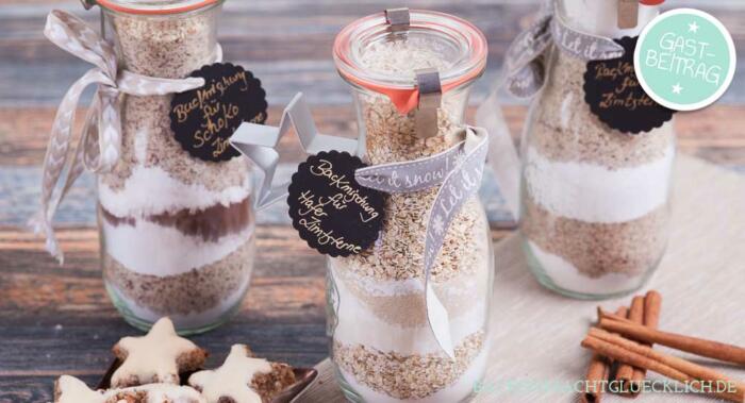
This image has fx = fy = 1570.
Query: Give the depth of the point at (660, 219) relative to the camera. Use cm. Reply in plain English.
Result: The depth is 87.2 cm.
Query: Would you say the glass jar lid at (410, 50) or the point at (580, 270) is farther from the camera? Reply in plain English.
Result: The point at (580, 270) is the farther one.
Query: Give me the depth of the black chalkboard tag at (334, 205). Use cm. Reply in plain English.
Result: The black chalkboard tag at (334, 205) sits about 74.1 cm away.
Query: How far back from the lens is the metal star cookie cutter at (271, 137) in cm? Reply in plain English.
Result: I'd estimate 75.8 cm.
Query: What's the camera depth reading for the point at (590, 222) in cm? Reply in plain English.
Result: Approximately 86.1 cm.
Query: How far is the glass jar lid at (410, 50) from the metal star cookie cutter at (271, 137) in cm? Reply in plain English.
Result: Somewhere around 8.0 cm.
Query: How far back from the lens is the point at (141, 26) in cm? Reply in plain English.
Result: 79.5 cm.
